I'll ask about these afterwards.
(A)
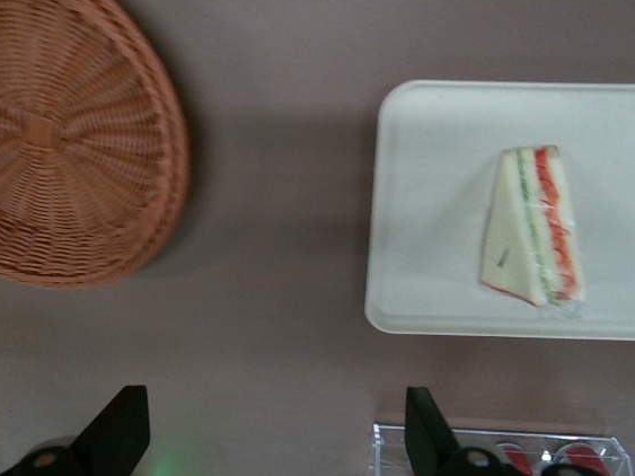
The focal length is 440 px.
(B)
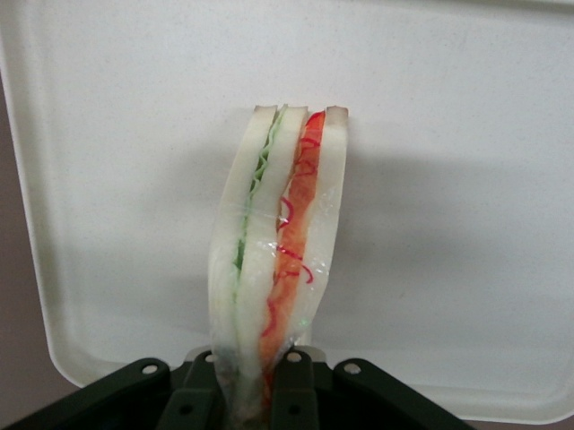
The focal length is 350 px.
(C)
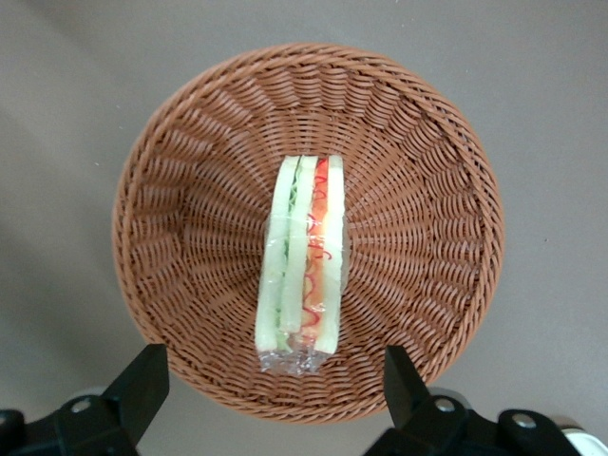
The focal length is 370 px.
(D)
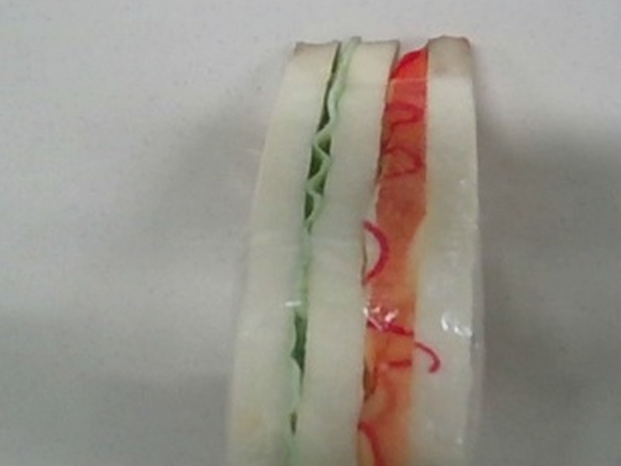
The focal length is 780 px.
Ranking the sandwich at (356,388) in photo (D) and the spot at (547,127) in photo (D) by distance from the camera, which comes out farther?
the spot at (547,127) in photo (D)
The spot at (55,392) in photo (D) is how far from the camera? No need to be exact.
about 248 millimetres
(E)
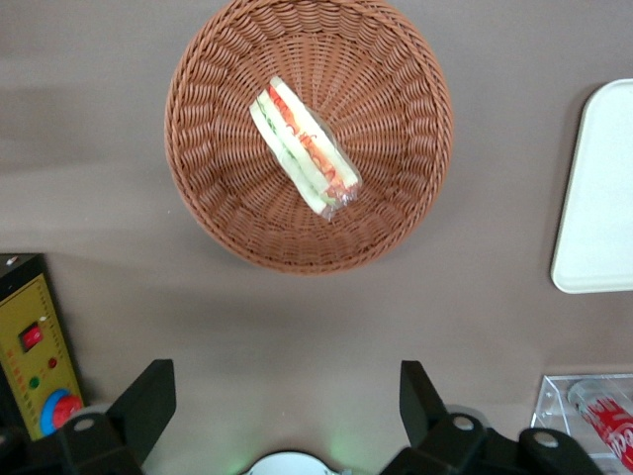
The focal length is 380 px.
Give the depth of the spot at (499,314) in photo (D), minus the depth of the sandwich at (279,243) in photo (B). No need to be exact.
91 millimetres
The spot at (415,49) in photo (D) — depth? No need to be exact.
about 204 millimetres
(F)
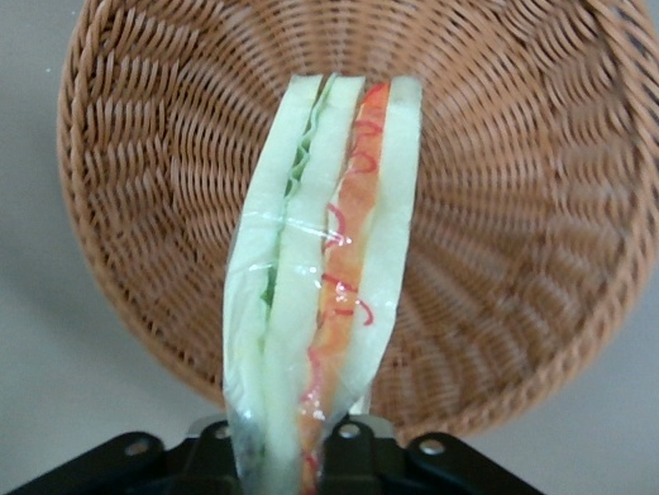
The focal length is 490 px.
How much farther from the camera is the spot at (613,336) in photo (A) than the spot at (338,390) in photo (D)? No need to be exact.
331 millimetres
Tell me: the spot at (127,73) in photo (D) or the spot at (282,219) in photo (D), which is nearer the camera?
the spot at (282,219) in photo (D)
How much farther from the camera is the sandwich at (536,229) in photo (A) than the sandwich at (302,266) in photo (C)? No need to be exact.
141 millimetres
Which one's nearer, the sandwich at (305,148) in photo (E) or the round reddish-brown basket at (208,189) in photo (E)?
the sandwich
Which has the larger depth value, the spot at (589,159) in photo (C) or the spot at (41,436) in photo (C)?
the spot at (589,159) in photo (C)
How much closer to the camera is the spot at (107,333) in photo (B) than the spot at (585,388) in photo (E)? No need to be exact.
327 millimetres
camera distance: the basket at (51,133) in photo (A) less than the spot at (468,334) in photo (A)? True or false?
true
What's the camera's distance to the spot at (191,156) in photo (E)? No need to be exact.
about 409 millimetres
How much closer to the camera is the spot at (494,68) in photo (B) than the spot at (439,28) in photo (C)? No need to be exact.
116 millimetres
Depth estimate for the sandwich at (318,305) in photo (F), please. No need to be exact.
about 130 millimetres
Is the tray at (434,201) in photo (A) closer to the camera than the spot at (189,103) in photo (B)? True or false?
false
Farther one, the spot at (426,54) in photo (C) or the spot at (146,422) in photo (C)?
the spot at (426,54) in photo (C)
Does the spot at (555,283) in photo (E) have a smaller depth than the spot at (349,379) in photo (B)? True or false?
false
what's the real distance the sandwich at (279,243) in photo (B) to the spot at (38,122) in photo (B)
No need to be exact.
about 160 millimetres
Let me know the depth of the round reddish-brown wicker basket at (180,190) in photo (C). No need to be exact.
about 307 millimetres
